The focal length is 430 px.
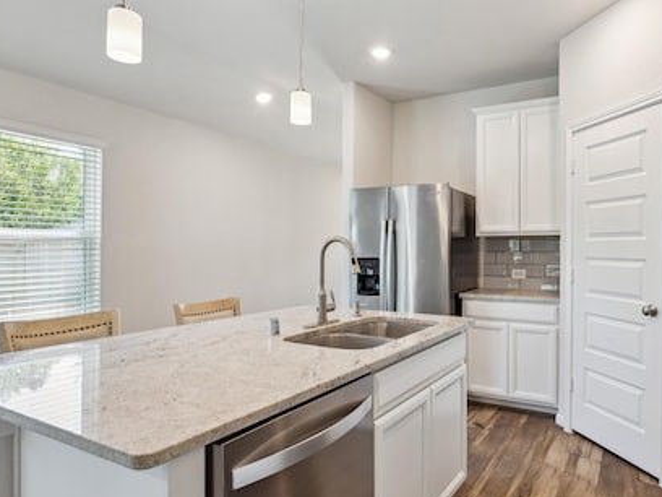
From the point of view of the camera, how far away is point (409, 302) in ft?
11.2

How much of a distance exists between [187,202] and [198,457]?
12.9ft

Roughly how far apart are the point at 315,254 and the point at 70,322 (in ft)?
14.7

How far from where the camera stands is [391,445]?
152 centimetres

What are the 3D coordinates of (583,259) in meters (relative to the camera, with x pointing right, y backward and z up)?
(1.67, -2.63, -0.07)

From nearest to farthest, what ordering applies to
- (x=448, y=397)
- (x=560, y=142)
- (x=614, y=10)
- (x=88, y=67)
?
(x=448, y=397), (x=614, y=10), (x=560, y=142), (x=88, y=67)

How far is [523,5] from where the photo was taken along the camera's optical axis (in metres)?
2.56

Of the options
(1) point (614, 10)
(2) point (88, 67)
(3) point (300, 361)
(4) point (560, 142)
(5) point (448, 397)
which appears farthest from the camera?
(2) point (88, 67)

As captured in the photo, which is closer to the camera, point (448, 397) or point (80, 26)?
point (448, 397)

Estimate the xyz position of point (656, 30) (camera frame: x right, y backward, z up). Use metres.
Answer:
(1.78, -2.13, 1.19)

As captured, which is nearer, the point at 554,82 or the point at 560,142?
the point at 560,142

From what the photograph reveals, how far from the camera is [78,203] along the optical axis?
3799mm

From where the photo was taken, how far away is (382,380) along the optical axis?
146cm

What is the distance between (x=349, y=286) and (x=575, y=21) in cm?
260

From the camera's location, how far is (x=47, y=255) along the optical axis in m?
3.62

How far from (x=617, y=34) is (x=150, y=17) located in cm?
294

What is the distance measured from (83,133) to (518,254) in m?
3.70

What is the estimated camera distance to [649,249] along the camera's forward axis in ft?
6.99

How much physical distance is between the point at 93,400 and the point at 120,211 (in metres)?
3.20

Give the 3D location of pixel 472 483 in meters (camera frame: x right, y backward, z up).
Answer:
(0.78, -2.25, -1.28)

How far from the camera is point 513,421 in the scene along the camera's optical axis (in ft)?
10.0

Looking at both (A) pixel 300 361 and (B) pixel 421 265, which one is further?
(B) pixel 421 265

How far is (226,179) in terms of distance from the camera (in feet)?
16.5
